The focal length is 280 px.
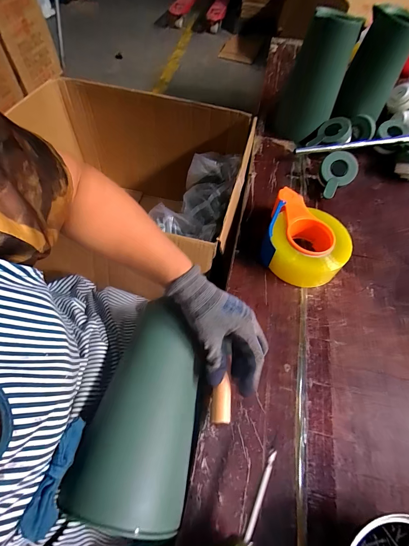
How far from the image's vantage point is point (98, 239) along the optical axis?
33.2cm

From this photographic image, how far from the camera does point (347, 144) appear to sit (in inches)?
25.34

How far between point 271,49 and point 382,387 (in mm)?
1168

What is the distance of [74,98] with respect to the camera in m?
0.92

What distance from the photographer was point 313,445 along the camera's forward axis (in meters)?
0.35

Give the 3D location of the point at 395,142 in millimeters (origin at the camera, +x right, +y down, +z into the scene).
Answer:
(449, -307, 653)

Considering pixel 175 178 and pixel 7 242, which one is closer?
pixel 7 242

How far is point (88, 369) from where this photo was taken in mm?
365

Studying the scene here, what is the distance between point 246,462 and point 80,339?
0.846 feet

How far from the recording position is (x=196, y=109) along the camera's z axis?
75.8 centimetres

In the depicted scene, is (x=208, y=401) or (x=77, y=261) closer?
(x=208, y=401)

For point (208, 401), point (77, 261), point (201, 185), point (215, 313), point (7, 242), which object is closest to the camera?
point (7, 242)

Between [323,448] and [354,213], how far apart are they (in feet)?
1.48

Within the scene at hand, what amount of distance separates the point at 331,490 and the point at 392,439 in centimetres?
10.7

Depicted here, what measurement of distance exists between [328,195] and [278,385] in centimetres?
39.9

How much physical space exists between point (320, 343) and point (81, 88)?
100.7cm

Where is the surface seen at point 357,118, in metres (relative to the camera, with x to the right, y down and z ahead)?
(0.361, -0.365, 0.655)

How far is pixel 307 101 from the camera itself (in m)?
0.64

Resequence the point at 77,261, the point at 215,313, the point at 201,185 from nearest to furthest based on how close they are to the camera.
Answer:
the point at 215,313
the point at 77,261
the point at 201,185

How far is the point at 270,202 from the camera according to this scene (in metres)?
0.58

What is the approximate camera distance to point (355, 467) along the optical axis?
33.8 centimetres

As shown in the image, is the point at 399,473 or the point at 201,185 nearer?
the point at 399,473

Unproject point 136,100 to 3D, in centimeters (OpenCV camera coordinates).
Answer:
(-20.5, -51.8, 83.6)
